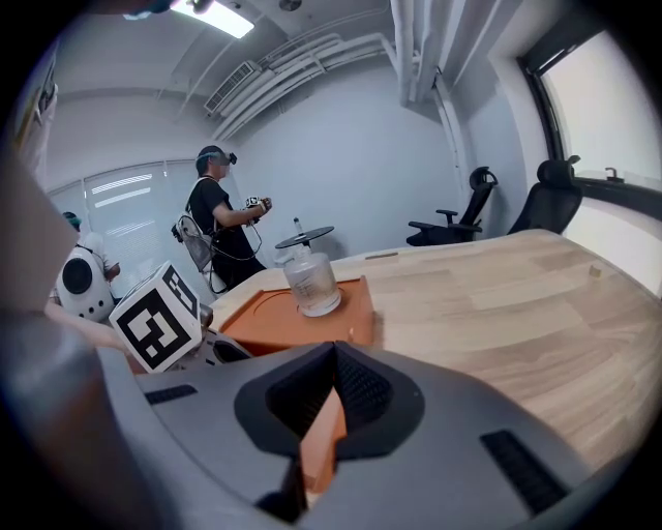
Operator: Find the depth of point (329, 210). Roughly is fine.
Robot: Approx. 218 cm
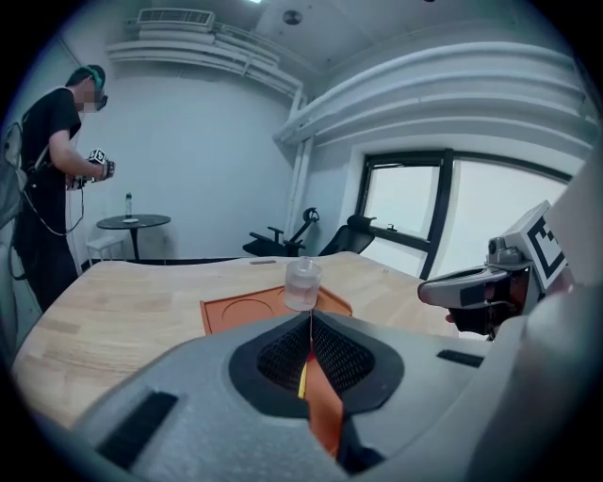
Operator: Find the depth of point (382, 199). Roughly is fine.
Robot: Approx. 146 cm
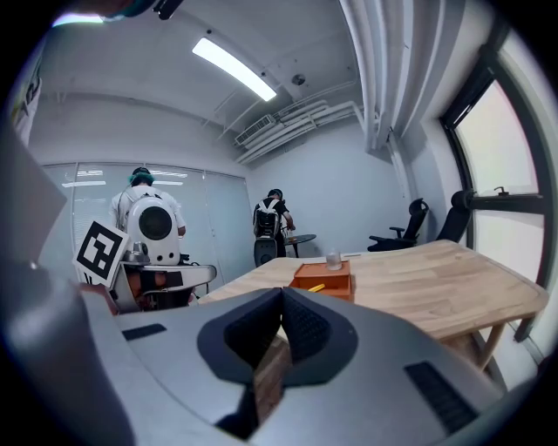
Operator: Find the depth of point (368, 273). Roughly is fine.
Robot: Approx. 55 cm
